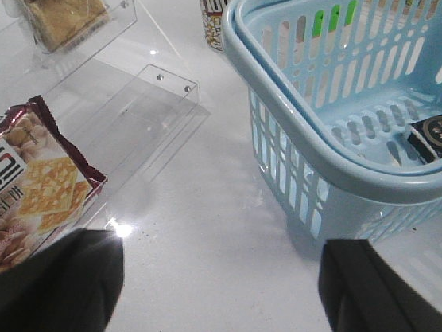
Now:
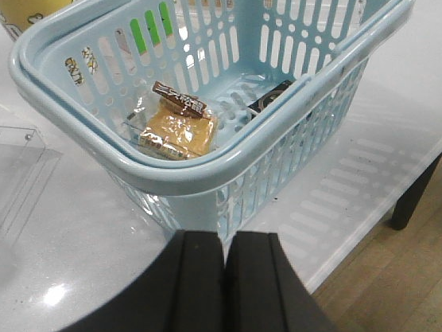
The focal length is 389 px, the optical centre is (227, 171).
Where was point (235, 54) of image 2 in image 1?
[411, 66]
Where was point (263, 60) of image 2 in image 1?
[439, 81]
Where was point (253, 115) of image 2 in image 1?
[414, 136]
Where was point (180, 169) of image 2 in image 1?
[381, 174]
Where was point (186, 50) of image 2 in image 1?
[368, 49]
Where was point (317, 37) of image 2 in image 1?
out of view
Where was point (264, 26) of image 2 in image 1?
out of view
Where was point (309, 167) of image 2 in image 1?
out of view
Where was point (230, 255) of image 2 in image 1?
on the gripper
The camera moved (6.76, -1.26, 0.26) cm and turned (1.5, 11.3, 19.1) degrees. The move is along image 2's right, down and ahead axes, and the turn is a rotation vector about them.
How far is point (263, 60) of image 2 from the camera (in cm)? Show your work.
Same point in image 1: (439, 81)
Lens distortion: small
With the camera's turn undone = (439, 81) rotated by (-1.5, -11.3, -19.1) degrees = (313, 51)
Shift in x = 313 - 263 = 50 px
Pixels from centre = 313 - 227 = 86 px
Depth = (focal length * move right - pixels from centre * move ahead) / shift = (389 * 6.76 - 86 * 0.26) / 50 = (2629.64 - 22.36) / 50 = 2607.28 / 50 = 52.1 cm
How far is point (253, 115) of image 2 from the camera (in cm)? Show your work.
Same point in image 1: (414, 136)
Lens distortion: small
With the camera's turn undone = (414, 136) rotated by (-1.5, -11.3, -19.1) degrees = (309, 105)
Shift in x = 309 - 253 = 56 px
Pixels from centre = 309 - 227 = 82 px
Depth = (focal length * move right - pixels from centre * move ahead) / shift = (389 * 6.76 - 82 * 0.26) / 56 = (2629.64 - 21.32) / 56 = 2608.32 / 56 = 46.6 cm
